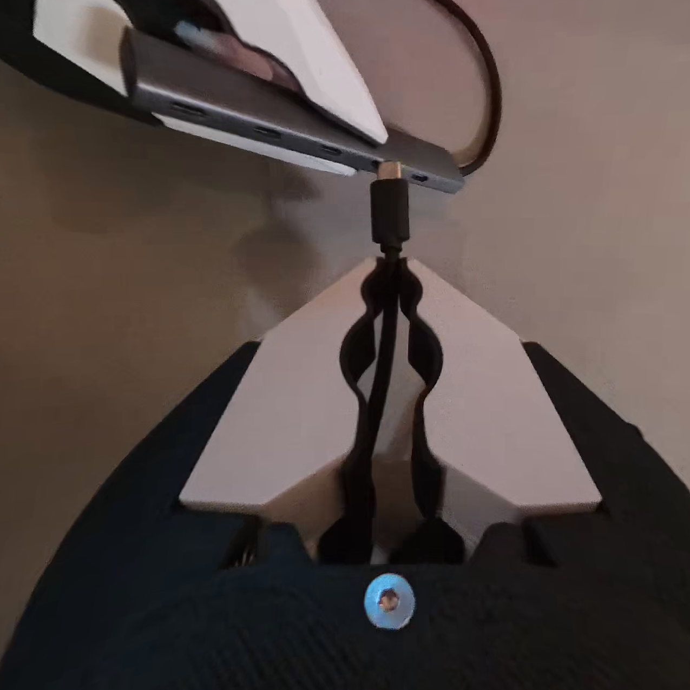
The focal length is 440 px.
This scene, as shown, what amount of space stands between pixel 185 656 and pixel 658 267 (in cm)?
22.4

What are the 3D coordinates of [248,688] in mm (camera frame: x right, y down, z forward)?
(-9, 34, 49)

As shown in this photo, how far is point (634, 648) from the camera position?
4.7cm

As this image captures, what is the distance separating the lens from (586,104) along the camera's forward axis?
19.0cm

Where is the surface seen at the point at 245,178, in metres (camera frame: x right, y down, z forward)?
(-0.041, -0.074, 0.188)

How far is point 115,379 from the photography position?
0.606 feet

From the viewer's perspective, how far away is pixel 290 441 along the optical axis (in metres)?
0.078

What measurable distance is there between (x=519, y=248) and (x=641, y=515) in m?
0.149

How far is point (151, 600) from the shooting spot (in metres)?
0.061

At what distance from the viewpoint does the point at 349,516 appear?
0.598 ft

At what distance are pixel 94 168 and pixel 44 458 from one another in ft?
0.380

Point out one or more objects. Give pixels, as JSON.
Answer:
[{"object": "cable", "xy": [387, 212]}]

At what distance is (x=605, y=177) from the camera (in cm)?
18.9

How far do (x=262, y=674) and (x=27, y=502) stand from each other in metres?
0.172

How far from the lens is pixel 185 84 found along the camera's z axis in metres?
0.102
